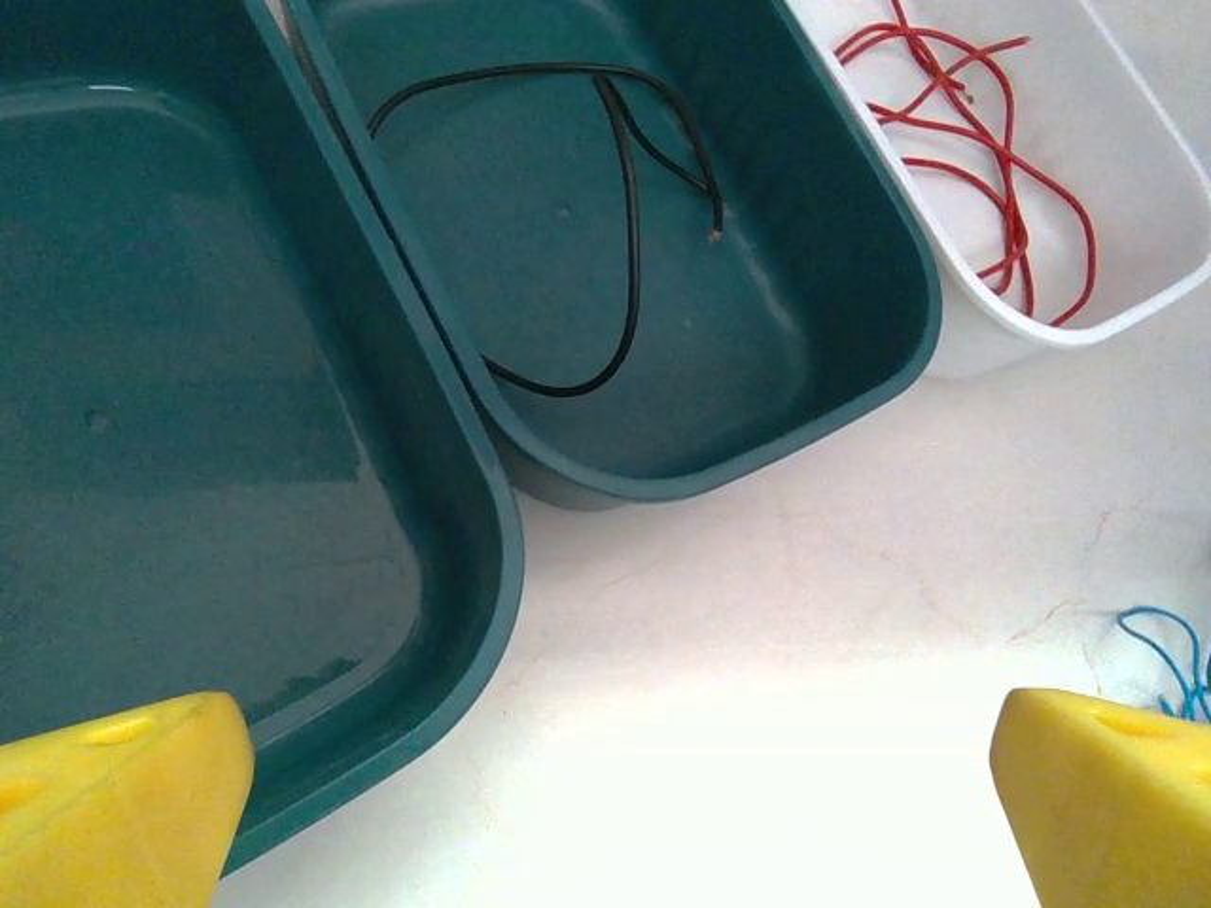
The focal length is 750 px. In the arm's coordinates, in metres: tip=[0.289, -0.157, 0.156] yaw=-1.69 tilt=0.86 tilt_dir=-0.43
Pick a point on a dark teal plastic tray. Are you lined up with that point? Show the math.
Dark teal plastic tray: pixel (780, 330)
Spot straight below the gripper: (460, 731)
Gap right in the picture ≈ 0.114 m
Gap up in the picture ≈ 0.148 m
Picture right, in the arm's axes = (cos(yaw), sin(yaw)) = (cos(-1.69), sin(-1.69)) = (-0.119, -0.993)
Picture up, in the arm's axes = (-sin(yaw), cos(yaw)) = (0.993, -0.119)
Move = gap right * picture right + gap up * picture up = 0.114 * (-0.119, -0.993) + 0.148 * (0.993, -0.119) = (0.133, -0.131) m
Target = tip + move = (0.289, -0.157) + (0.133, -0.131) = (0.422, -0.288) m
Length of the move = sqrt(0.133^2 + (-0.131)^2) = 0.187 m
Lined up (within 0.02 m)? 0.187 >= 0.02, so no
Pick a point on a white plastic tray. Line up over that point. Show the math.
White plastic tray: pixel (1094, 127)
Spot straight below the gripper: (460, 731)
Gap right in the picture ≈ 0.263 m
Gap up in the picture ≈ 0.255 m
Picture right, in the arm's axes = (cos(yaw), sin(yaw)) = (cos(-1.69), sin(-1.69)) = (-0.119, -0.993)
Picture up, in the arm's axes = (-sin(yaw), cos(yaw)) = (0.993, -0.119)
Move = gap right * picture right + gap up * picture up = 0.263 * (-0.119, -0.993) + 0.255 * (0.993, -0.119) = (0.222, -0.292) m
Target = tip + move = (0.289, -0.157) + (0.222, -0.292) = (0.511, -0.449) m
Length of the move = sqrt(0.222^2 + (-0.292)^2) = 0.367 m
Lined up already (within 0.02 m)? 0.367 >= 0.02, so no
